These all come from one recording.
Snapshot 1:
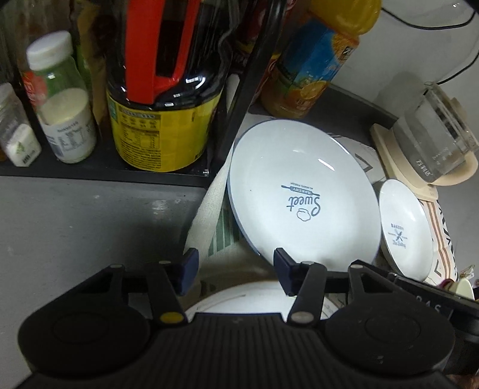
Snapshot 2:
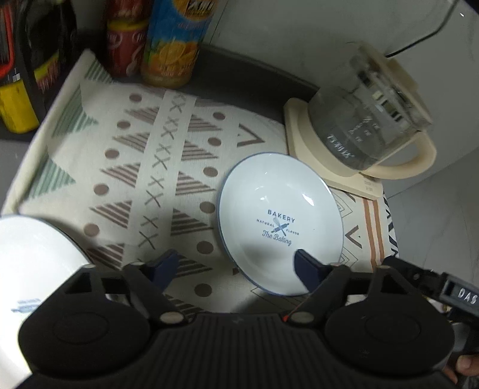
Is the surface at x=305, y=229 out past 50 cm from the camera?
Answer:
no
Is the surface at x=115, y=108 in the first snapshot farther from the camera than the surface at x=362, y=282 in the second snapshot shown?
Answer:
yes
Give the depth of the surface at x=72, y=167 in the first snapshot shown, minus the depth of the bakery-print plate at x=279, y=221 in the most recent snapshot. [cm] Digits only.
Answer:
-9.8
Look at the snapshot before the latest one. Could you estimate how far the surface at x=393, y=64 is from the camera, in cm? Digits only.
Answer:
29.0
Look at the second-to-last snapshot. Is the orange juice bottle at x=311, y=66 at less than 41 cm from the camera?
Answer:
yes
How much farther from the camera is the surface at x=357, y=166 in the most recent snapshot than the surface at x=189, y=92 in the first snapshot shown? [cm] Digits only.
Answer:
16.2
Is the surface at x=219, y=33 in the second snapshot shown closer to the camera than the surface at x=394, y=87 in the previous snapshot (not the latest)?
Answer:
yes
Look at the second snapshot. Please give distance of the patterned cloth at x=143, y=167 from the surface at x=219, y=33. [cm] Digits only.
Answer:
25.0
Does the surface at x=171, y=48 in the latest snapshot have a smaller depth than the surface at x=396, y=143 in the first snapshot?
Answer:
yes
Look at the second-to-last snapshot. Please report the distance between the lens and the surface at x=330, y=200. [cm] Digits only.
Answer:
27.3
